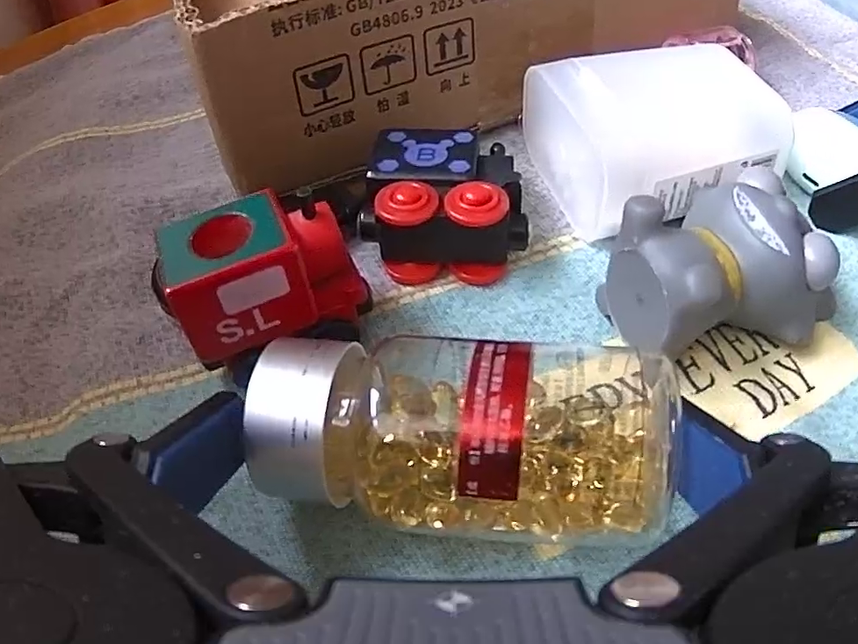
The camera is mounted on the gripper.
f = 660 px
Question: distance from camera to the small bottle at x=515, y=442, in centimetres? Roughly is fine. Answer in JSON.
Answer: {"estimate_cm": 12}

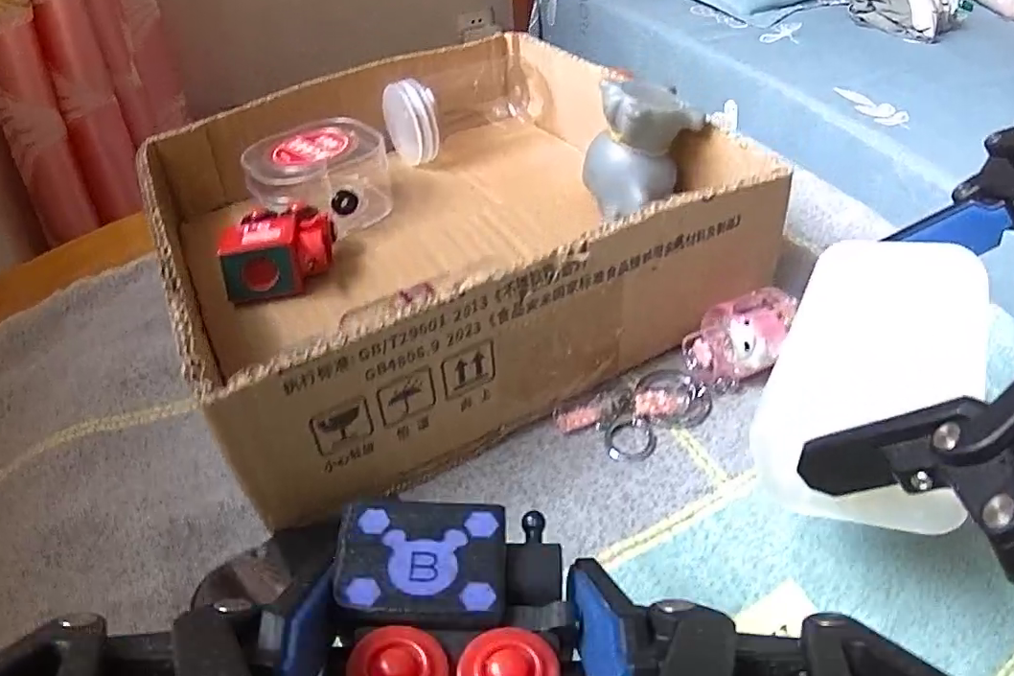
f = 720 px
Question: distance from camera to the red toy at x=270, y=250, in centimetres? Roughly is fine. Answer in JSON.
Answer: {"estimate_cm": 31}

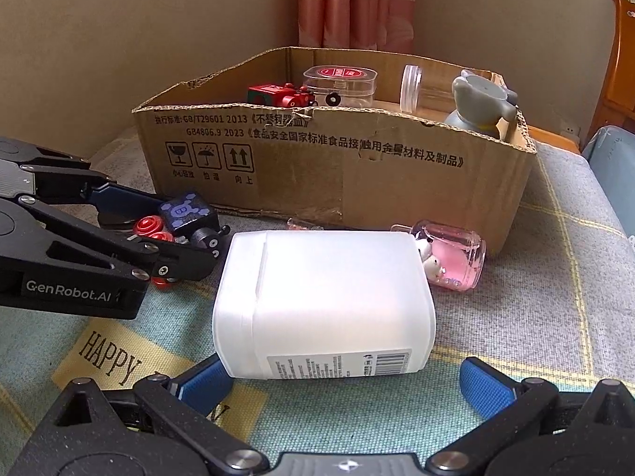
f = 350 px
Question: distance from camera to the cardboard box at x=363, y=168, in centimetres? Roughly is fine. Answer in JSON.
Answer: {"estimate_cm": 18}

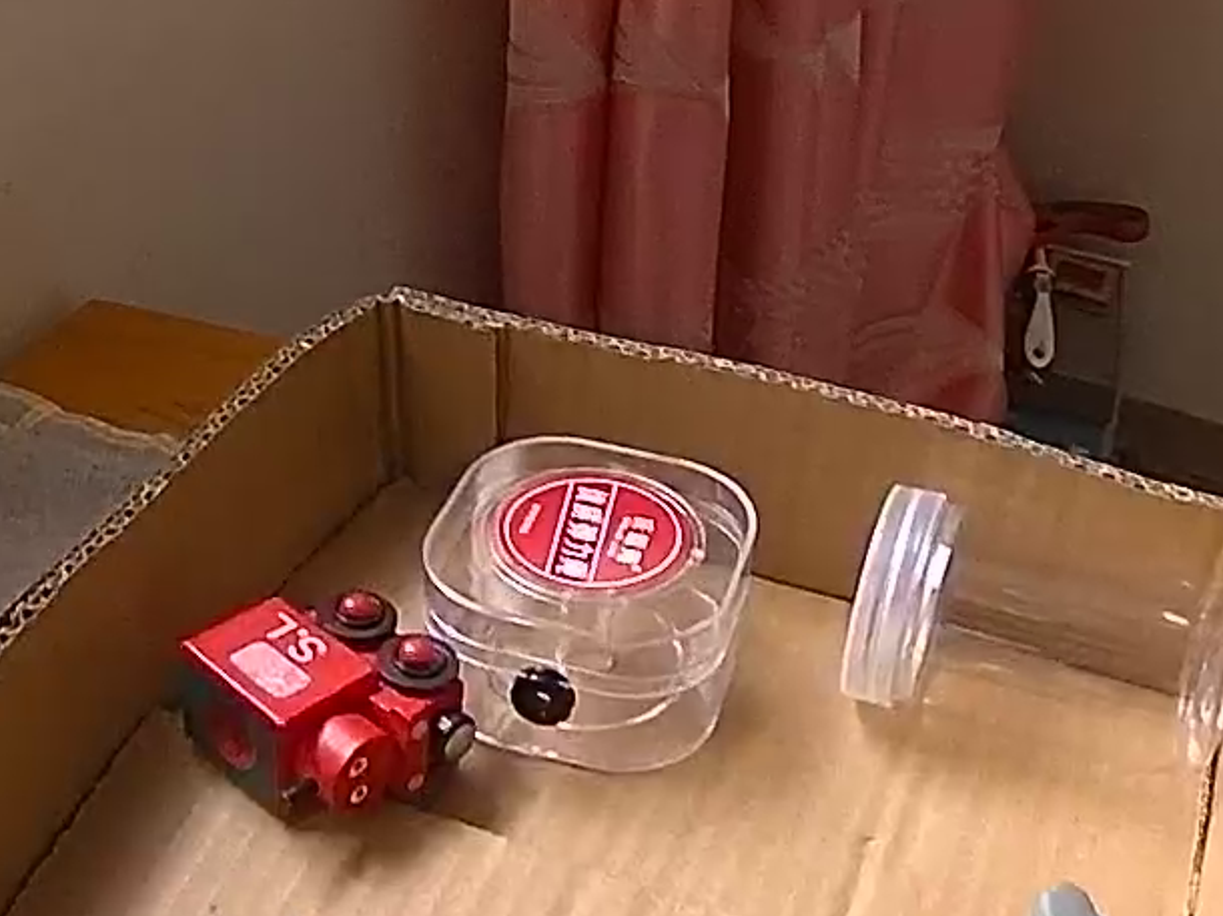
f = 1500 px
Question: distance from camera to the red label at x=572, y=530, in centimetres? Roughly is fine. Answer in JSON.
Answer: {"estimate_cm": 35}

